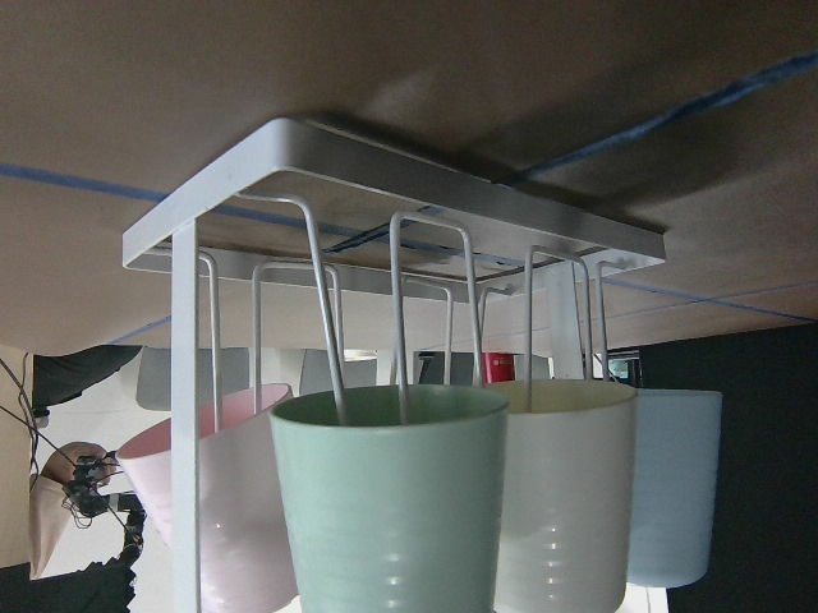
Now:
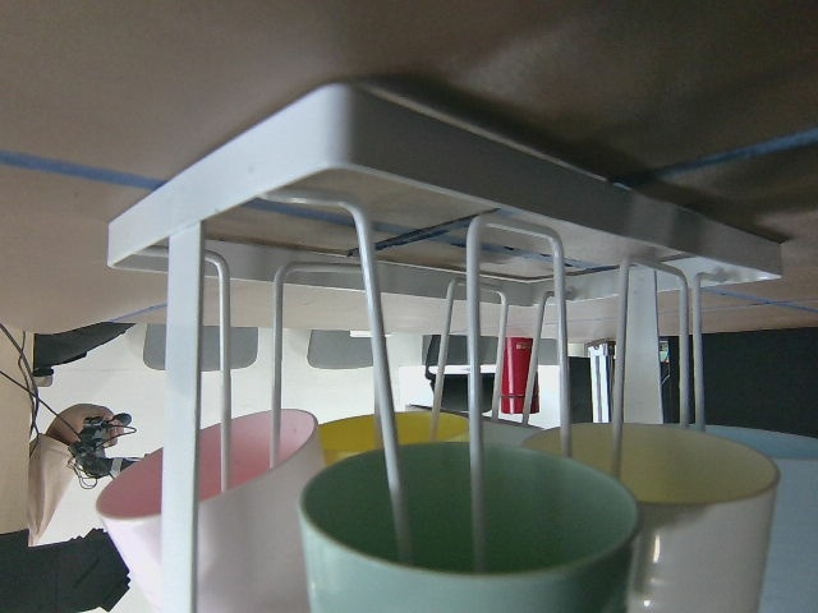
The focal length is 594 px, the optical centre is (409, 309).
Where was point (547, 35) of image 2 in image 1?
[405, 83]
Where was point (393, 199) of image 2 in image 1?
[339, 204]
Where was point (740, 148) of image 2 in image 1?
[573, 153]
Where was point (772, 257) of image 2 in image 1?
[654, 244]
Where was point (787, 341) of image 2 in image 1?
[746, 345]
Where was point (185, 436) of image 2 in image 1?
[188, 373]
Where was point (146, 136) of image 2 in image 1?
[157, 158]
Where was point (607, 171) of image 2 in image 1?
[488, 175]
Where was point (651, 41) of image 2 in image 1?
[470, 84]
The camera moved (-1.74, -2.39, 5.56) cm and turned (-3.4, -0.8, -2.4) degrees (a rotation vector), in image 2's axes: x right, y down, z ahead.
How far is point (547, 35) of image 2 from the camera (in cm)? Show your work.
In image 1: (405, 83)
Lens distortion: small
Without the rotation = (405, 83) rotated by (3.4, 0.8, 2.4) degrees = (424, 42)
Parallax in x = 424 − 547 = -123 px
Pixels from centre = 424 − 409 = 15 px
Depth = (focal length × move right − pixels from centre × move ahead) ÷ parallax = (594 × (-1.74) − 15 × 5.56) ÷ (-123) = (-1033.56 − 83.4) ÷ (-123) = -1116.96 ÷ (-123) = 9.1 cm
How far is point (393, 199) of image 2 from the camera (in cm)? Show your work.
In image 1: (339, 204)
Lens distortion: small
Without the rotation = (339, 204) rotated by (3.4, 0.8, 2.4) degrees = (352, 165)
Parallax in x = 352 − 393 = -41 px
Pixels from centre = 352 − 409 = -57 px
Depth = (focal length × move right − pixels from centre × move ahead) ÷ parallax = (594 × (-1.74) − (-57) × 5.56) ÷ (-41) = (-1033.56 − (-316.92)) ÷ (-41) = -716.64 ÷ (-41) = 17.5 cm
